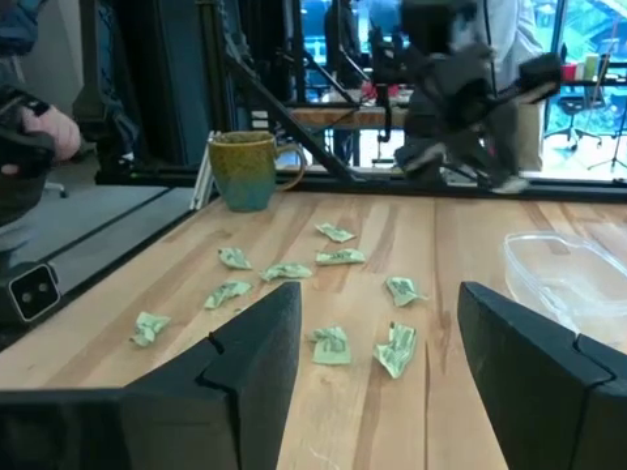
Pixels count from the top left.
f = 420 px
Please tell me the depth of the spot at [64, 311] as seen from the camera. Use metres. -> 0.443
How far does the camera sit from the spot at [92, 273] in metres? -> 0.504
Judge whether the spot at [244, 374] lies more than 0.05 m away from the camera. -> Yes.
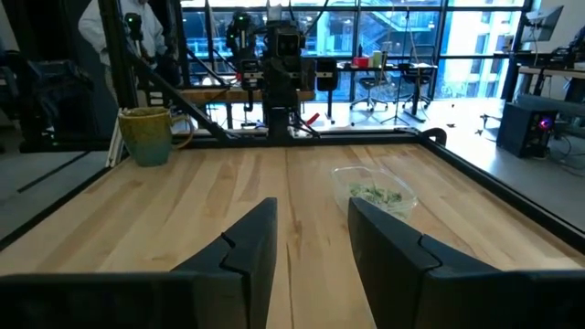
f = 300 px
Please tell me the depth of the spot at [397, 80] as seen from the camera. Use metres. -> 4.171
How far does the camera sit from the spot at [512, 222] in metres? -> 0.423
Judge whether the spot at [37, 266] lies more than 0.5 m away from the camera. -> No.
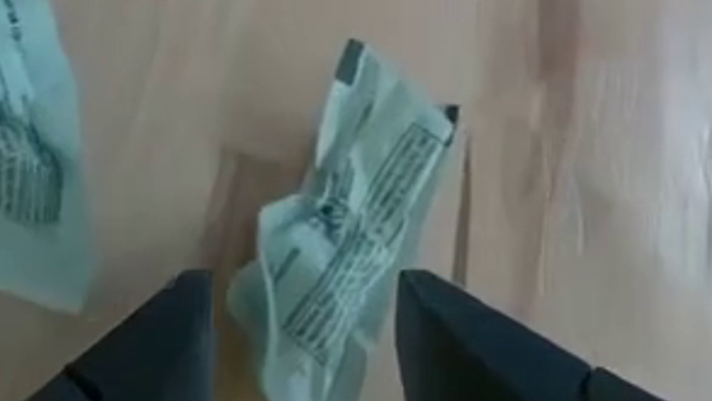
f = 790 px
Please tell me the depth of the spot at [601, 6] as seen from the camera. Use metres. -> 0.169
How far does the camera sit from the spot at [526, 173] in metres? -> 0.149
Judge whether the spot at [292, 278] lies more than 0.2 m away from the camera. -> No.
